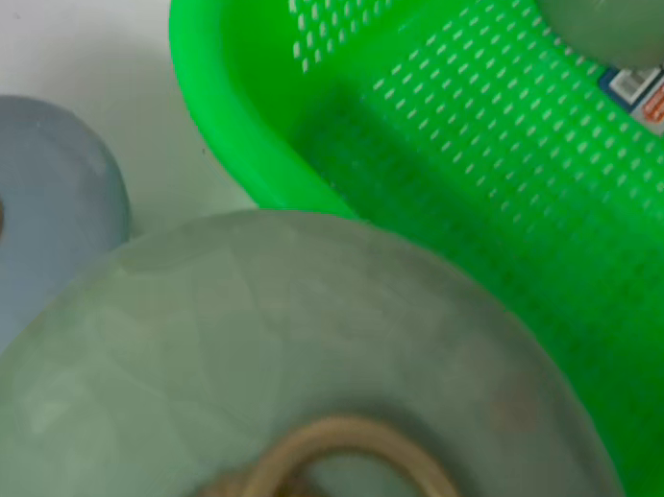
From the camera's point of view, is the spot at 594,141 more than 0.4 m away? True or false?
false
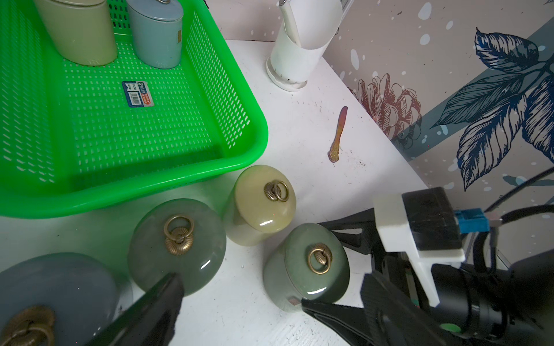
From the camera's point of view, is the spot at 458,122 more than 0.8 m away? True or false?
false
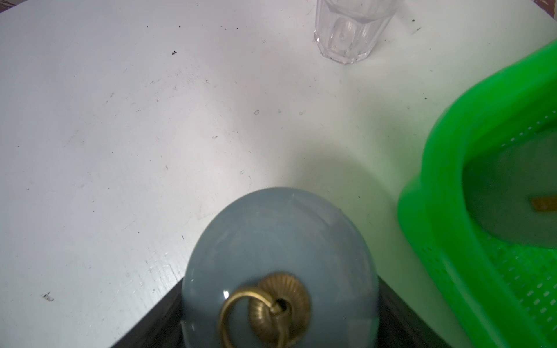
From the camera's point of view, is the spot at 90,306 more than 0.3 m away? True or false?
false
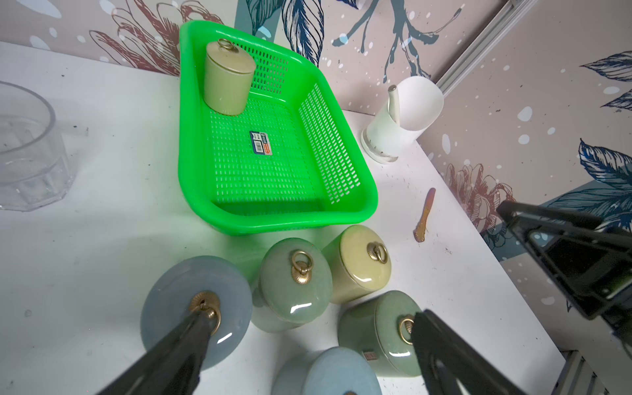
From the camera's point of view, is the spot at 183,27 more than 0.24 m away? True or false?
true
